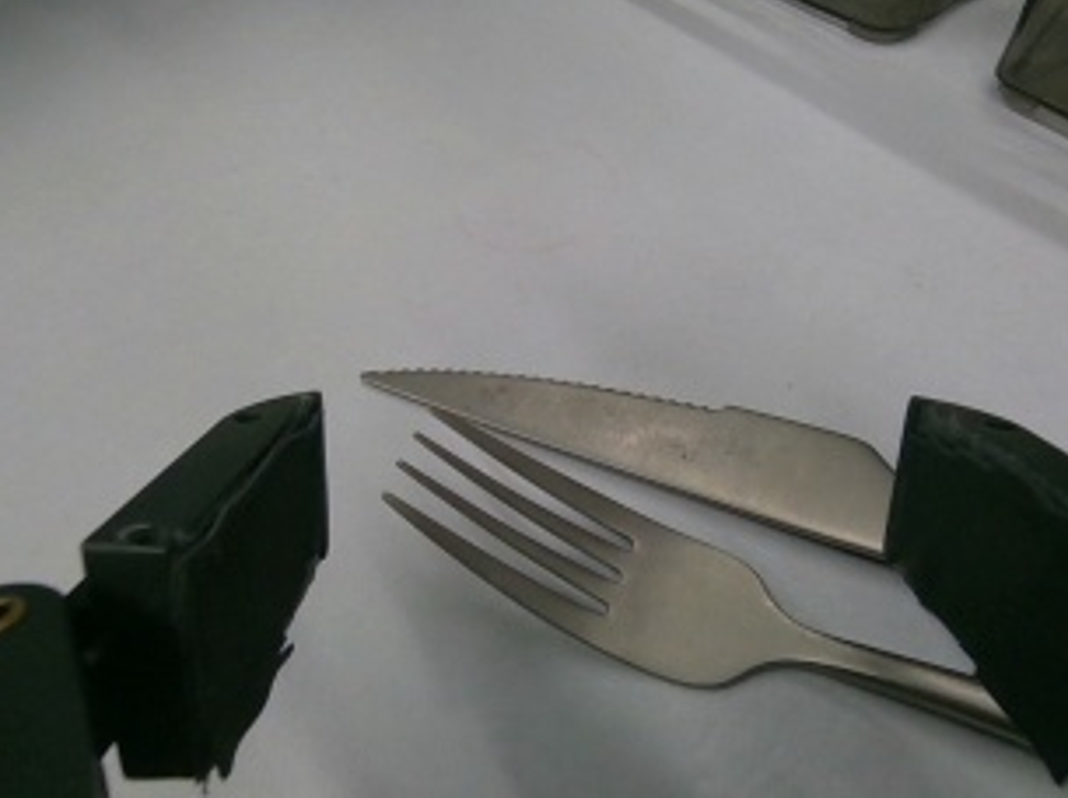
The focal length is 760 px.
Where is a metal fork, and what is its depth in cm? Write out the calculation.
Location: (674, 610)
Edge pixels: (673, 681), (736, 556)
Apparent size = sqrt((736 - 673)^2 + (681 - 556)^2) = 140 px
Actual size ≈ 2.2 cm
Depth = focal length * actual size / apparent size = 760 * 2.2 / 140 = 11.9 cm
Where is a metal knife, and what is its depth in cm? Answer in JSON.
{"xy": [786, 474], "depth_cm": 13.1}
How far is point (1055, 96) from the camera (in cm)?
16.9
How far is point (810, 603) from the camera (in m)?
0.119
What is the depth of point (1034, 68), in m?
0.170
